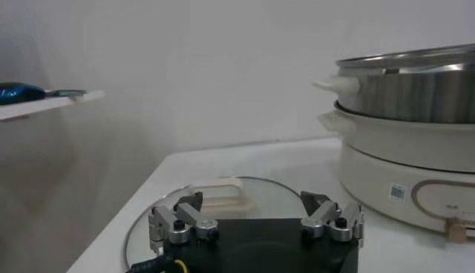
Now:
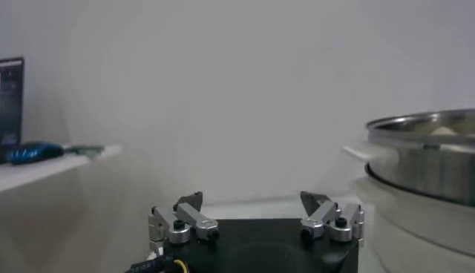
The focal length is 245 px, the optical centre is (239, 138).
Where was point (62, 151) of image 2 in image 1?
[43, 94]
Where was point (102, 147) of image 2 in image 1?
[83, 91]
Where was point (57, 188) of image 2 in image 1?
[43, 138]
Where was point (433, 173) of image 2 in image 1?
[387, 96]
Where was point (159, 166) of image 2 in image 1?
[143, 114]
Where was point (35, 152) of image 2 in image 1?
[14, 92]
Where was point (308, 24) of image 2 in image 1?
out of view
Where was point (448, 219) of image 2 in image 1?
[397, 136]
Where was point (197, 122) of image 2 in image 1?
[178, 69]
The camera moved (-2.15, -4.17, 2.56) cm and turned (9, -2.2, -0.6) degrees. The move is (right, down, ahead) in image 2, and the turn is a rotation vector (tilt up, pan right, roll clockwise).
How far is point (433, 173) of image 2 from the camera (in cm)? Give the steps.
Match in image 1: (387, 96)
Lens distortion: small
With the camera's turn undone = (387, 96) rotated by (-9, 2.2, 0.6) degrees = (398, 136)
Shift in y = 136 - 173 = -37 px
Pixels from centre = 136 - 138 = -2 px
Depth = (focal length * move down - pixels from centre * move ahead) / shift = (245 * (-4.17) - (-2) * 2.56) / (-37) = (-1021.65 - (-5.12)) / (-37) = -1016.53 / (-37) = 27.5 cm
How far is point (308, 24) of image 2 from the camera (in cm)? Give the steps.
Match in image 1: out of view, so can't triangulate
Depth: about 61.0 cm
